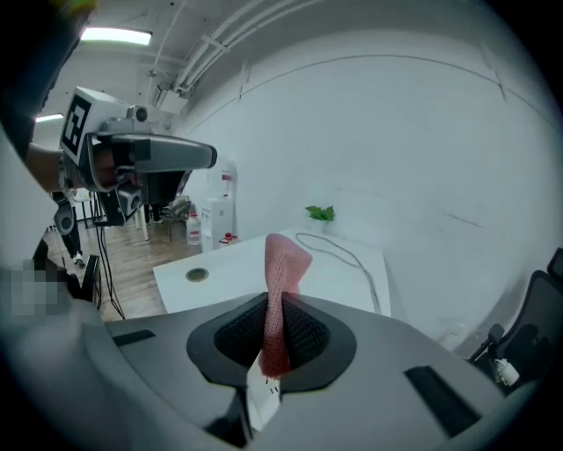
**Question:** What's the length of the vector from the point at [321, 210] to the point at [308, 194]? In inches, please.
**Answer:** 7.0 in

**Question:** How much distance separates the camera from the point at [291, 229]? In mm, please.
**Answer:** 896 mm

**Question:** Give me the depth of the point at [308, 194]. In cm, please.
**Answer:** 95.1 cm

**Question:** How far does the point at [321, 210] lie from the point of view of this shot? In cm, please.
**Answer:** 85.6 cm

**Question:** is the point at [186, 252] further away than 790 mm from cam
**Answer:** Yes

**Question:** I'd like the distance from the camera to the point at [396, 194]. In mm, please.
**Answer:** 615 mm

